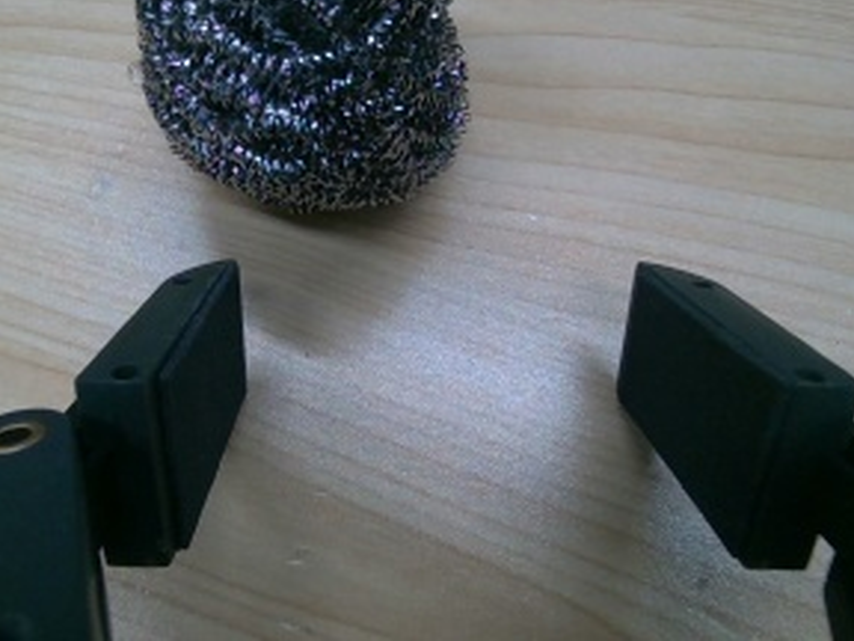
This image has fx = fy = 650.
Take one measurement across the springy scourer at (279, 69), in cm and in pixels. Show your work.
Actual span ≈ 5.0 cm
Opposite edges: (143, 69), (464, 69)
Apparent span = 464 − 143 = 321 px
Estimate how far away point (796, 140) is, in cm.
13.5
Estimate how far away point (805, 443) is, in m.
0.065
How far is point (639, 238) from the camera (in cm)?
12.4
